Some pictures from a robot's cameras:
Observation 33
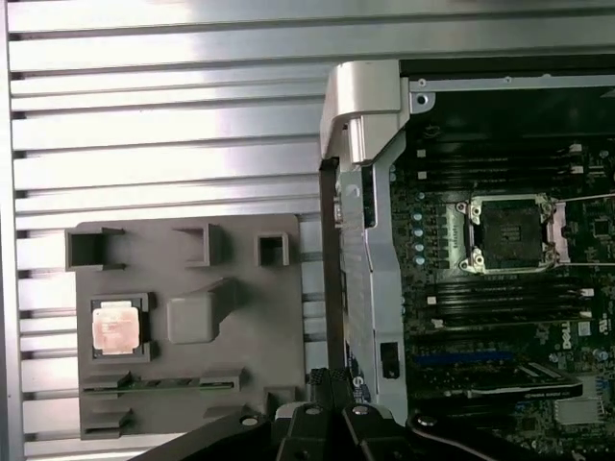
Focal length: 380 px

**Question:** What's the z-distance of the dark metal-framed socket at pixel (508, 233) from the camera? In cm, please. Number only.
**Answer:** 36.4

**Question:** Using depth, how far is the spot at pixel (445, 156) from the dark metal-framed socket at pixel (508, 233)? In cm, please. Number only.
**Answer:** 9.7

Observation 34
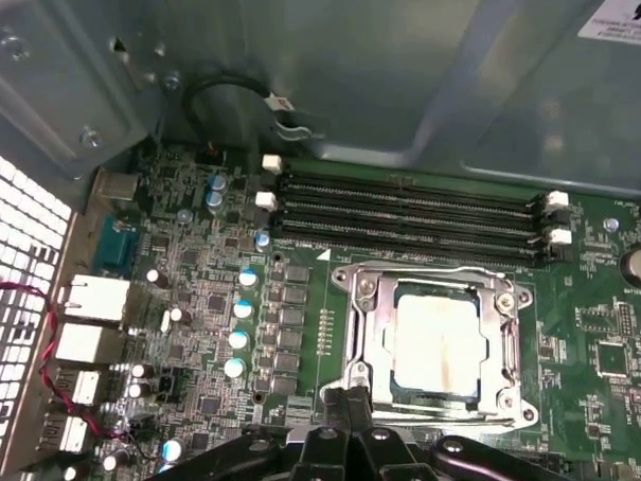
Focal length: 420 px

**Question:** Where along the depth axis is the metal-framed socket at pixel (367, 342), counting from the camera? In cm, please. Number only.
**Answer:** 19.8

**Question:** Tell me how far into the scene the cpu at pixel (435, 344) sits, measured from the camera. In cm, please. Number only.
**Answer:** 19.7

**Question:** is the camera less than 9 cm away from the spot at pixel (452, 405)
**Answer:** No.

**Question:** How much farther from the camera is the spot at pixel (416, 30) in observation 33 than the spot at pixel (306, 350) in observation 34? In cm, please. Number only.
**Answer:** 18.6

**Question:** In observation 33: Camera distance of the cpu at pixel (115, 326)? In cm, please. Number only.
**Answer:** 35.2

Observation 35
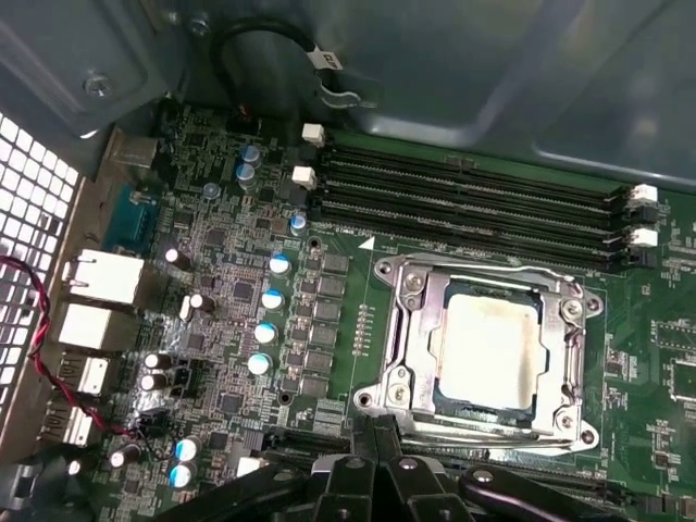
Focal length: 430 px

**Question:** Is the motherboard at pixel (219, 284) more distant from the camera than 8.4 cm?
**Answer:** Yes.

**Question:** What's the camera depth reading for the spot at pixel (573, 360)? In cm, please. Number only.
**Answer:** 18.1

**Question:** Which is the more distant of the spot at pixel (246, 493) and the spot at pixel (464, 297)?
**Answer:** spot at pixel (464, 297)

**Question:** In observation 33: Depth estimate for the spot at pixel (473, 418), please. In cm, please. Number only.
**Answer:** 35.5

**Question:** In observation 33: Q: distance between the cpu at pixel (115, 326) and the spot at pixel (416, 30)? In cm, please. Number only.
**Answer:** 41.4

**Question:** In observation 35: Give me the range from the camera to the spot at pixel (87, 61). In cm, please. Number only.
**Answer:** 12.0

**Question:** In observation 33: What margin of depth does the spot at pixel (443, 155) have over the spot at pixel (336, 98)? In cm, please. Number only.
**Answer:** 14.5

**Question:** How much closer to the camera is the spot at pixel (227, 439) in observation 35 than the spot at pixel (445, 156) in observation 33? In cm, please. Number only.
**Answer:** 19.3

